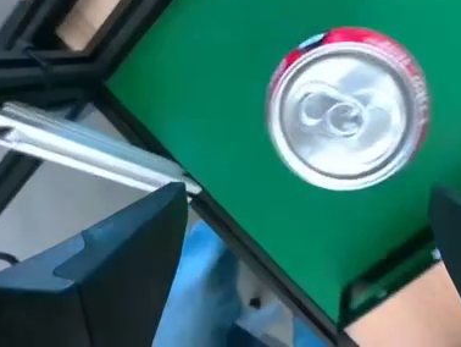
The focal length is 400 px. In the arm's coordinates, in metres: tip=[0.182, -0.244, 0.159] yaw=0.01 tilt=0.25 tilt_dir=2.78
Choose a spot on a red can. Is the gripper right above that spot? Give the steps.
Red can: at (349, 109)
Where the gripper would land: (325, 153)
Gap right in the picture ≈ 0.008 m
Gap up in the picture ≈ 0.018 m
Picture right, in the arm's axes = (cos(yaw), sin(yaw)) = (cos(0.01), sin(0.01)) = (1.000, 0.010)
Picture up, in the arm's axes = (-sin(yaw), cos(yaw)) = (-0.010, 1.000)
Move = gap right × picture right + gap up × picture up = 0.008 × (1.000, 0.010) + 0.018 × (-0.010, 1.000) = (0.008, 0.018) m
Target = tip + move = (0.182, -0.244) + (0.008, 0.018) = (0.190, -0.226) m
Distance to move = √(0.008² + 0.018²) = 0.01970 m
Lined up (within 0.02 m)? 0.01970 < 0.02, so yes
